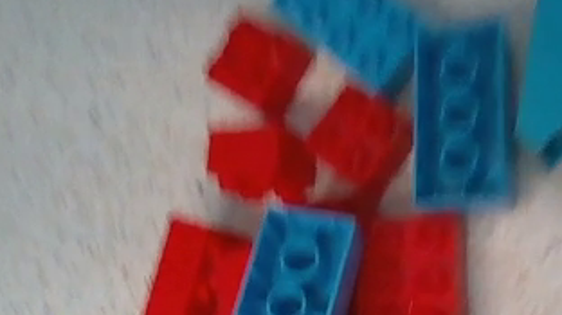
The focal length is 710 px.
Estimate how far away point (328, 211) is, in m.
0.27
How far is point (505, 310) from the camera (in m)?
0.25
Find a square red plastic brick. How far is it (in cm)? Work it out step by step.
Position in the image: (262, 63)
Opposite edges: (224, 45), (296, 86)
Span in pixels = sqrt((296 - 224)**2 + (86 - 45)**2) = 83 px
Real span ~ 3.3 cm
Depth = focal length * real span / span in pixels = 710 * 3.3 / 83 = 28.2 cm
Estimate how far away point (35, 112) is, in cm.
34.6
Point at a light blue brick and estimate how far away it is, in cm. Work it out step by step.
Position in the image: (465, 155)
Opposite edges: (464, 24), (464, 209)
Span in pixels = 209 - 24 = 185 px
Real span ~ 6.6 cm
Depth = focal length * real span / span in pixels = 710 * 6.6 / 185 = 25.3 cm
